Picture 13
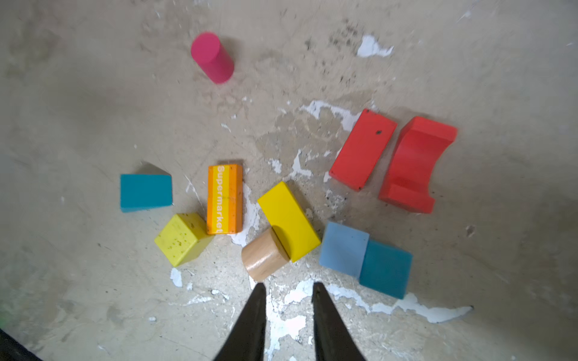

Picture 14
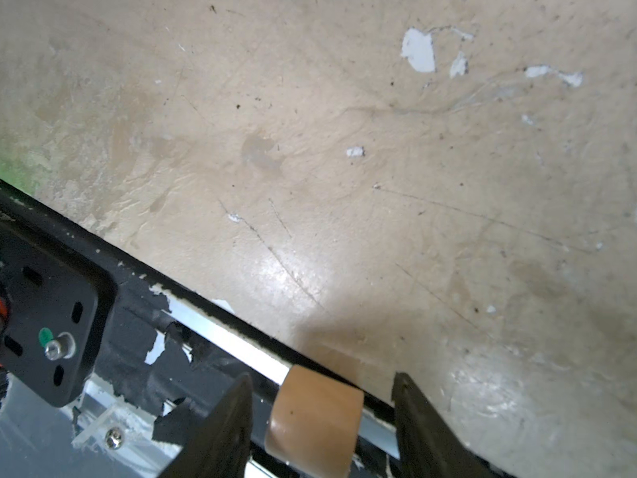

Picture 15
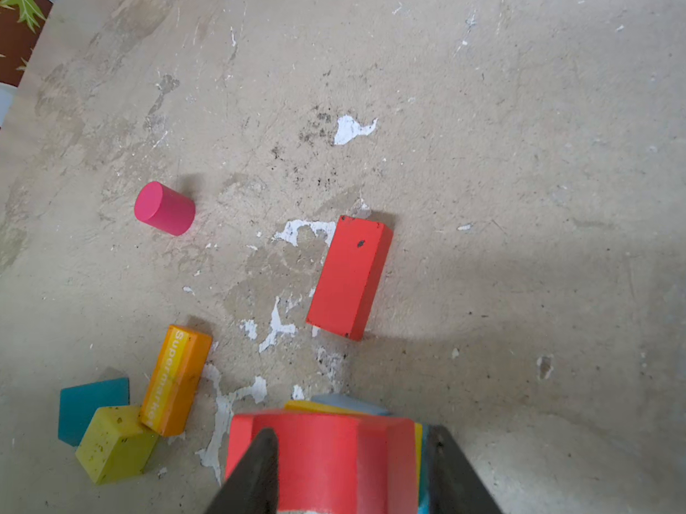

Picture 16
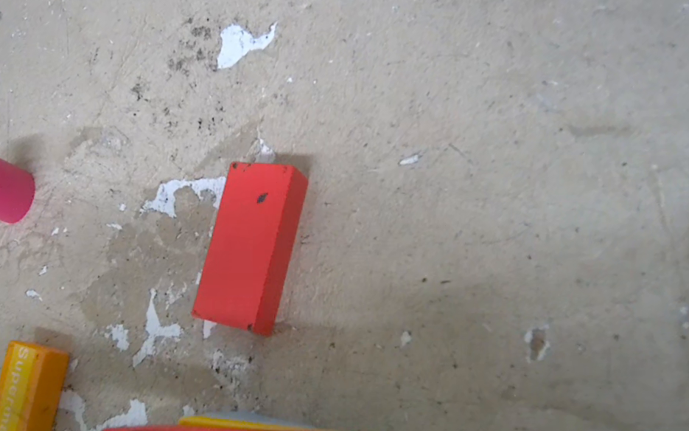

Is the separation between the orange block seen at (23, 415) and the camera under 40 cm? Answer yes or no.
yes
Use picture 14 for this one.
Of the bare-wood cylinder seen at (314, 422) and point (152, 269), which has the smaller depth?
bare-wood cylinder seen at (314, 422)
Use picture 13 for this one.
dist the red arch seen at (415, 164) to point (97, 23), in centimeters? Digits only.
39.1
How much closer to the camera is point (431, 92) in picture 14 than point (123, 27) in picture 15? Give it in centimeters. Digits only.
33.6
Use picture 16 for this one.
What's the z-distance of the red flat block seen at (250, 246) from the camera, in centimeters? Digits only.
18.1
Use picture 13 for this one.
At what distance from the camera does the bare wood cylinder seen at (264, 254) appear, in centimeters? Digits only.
15.7
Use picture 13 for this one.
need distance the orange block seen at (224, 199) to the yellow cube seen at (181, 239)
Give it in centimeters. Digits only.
4.5
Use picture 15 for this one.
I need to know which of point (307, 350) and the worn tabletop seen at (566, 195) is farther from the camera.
point (307, 350)
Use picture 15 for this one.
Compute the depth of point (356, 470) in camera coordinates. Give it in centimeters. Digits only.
12.1
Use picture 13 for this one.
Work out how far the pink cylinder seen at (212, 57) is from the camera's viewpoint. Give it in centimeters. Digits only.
18.3
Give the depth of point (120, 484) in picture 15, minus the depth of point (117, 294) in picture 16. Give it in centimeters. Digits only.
4.1
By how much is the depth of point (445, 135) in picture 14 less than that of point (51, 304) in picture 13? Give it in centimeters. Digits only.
11.1
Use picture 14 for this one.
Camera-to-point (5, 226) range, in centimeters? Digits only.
15.0
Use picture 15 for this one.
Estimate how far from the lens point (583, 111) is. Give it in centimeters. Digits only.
18.1
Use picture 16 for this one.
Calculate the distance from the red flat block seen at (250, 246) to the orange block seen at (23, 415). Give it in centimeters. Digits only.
12.9
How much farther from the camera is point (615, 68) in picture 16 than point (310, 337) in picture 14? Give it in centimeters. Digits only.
5.8
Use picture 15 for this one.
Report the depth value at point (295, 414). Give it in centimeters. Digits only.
13.3
